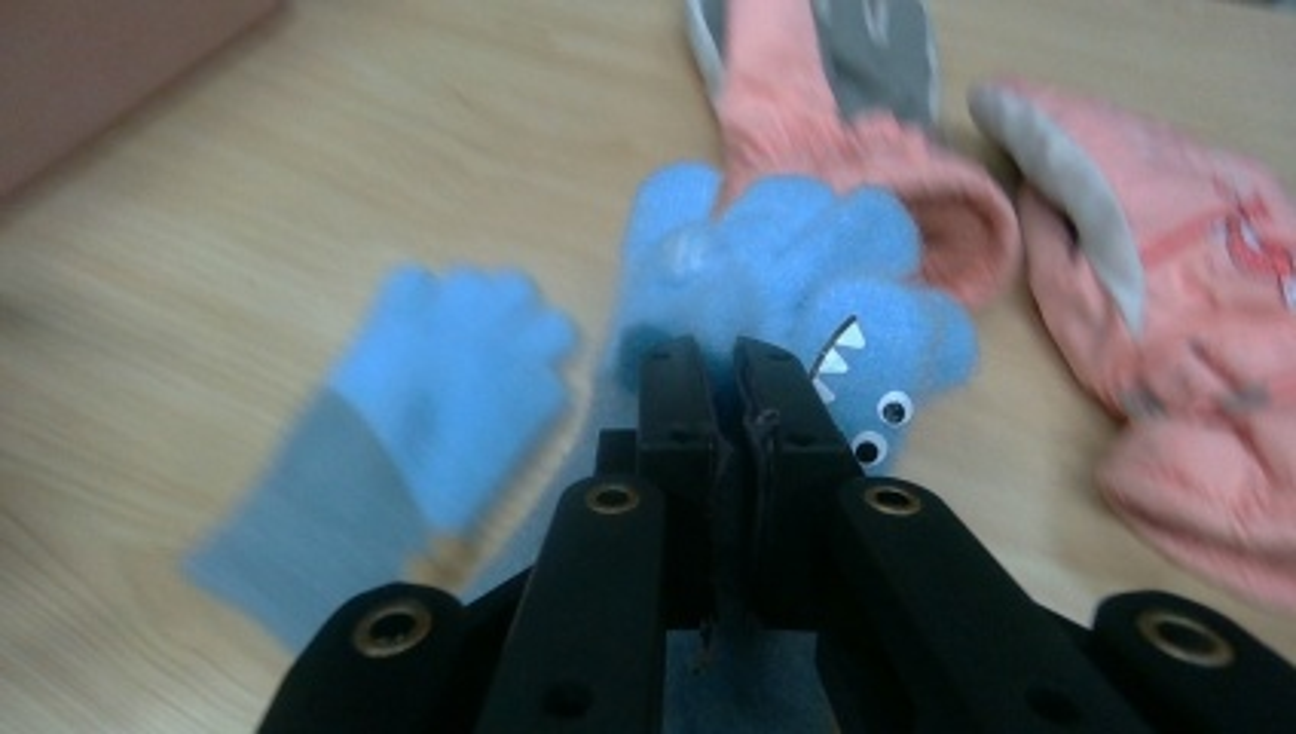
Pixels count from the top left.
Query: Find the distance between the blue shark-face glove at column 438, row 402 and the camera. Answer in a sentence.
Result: From the lens, the blue shark-face glove at column 438, row 402 is about 0.206 m away.
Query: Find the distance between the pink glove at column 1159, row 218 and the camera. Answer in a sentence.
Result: From the lens, the pink glove at column 1159, row 218 is about 0.202 m away.
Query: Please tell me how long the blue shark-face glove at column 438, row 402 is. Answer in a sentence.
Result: The physical length of the blue shark-face glove at column 438, row 402 comes to roughly 0.134 m.
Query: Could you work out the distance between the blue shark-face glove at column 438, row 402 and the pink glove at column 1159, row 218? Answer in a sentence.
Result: Measured point to point, the blue shark-face glove at column 438, row 402 and the pink glove at column 1159, row 218 are 0.229 m apart.
